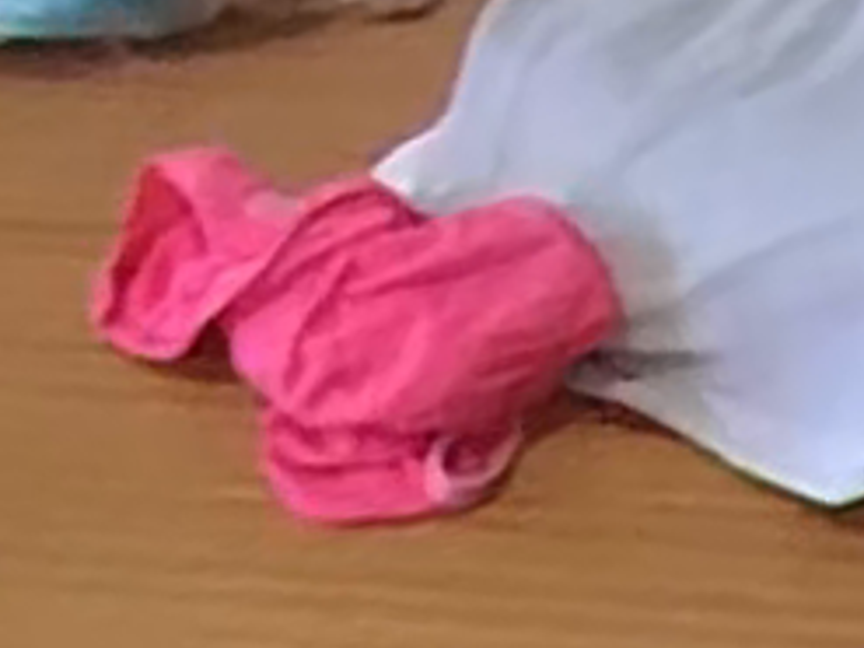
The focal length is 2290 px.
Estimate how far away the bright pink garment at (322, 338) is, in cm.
79.4
